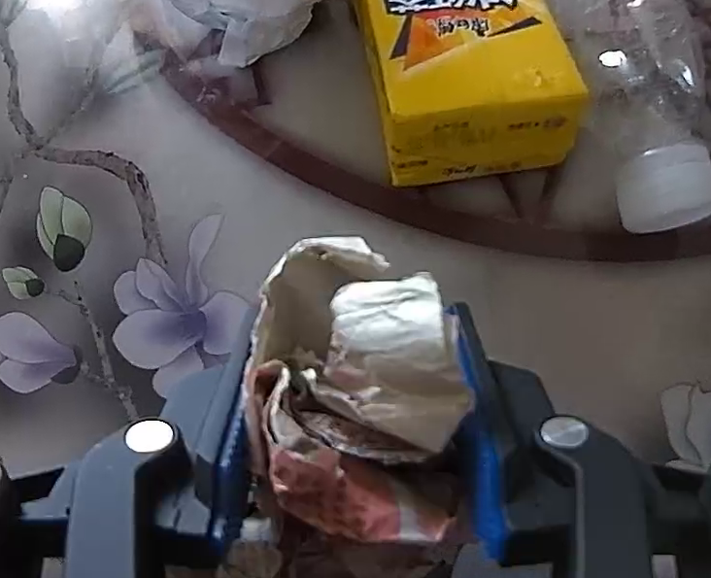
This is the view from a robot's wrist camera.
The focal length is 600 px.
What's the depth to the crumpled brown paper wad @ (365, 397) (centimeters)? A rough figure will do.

9 cm

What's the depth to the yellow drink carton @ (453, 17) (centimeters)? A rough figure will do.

16 cm

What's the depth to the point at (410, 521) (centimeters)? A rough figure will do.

9 cm

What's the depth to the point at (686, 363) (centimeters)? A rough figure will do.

16 cm

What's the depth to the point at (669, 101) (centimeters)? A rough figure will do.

15 cm

